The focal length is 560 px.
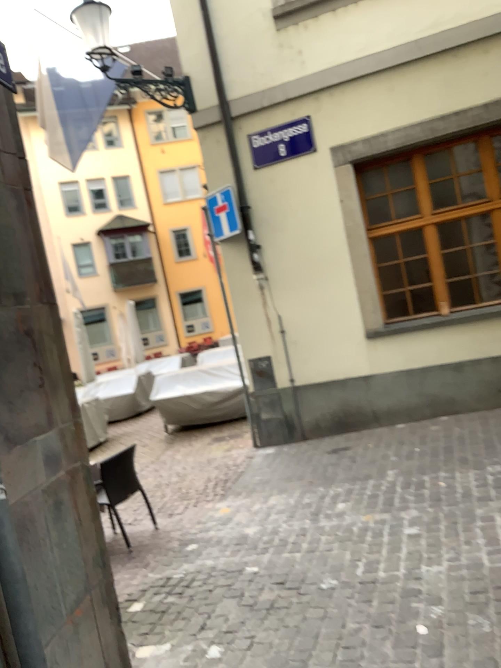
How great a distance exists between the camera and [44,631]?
2027mm

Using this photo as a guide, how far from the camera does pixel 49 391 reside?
237 centimetres

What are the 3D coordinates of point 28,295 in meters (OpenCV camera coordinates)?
(-0.93, -0.16, 2.35)

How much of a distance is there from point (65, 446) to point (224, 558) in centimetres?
198

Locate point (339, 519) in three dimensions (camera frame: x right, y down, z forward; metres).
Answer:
(0.65, 1.38, 4.14)

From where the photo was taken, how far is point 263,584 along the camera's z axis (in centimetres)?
338

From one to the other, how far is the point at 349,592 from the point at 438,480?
170 centimetres

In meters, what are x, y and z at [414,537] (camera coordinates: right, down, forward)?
(1.03, 1.29, 3.54)

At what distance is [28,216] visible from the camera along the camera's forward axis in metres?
2.43

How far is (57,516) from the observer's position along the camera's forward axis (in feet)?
7.41

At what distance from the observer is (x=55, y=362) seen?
2449 mm

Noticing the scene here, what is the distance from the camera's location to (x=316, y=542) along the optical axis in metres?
3.82

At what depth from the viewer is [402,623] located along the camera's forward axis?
2.66 metres

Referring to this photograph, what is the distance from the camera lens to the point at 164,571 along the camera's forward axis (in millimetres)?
3986
